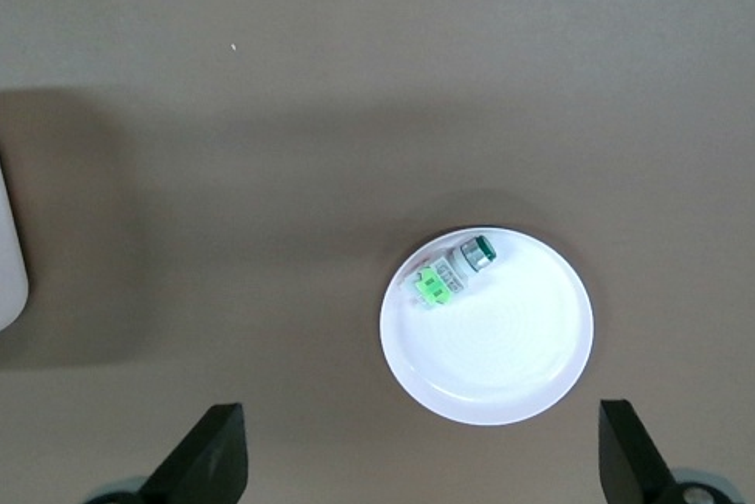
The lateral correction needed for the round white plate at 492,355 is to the right.
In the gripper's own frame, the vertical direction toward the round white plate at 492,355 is down.
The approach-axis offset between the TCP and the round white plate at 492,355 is 36.3 cm.
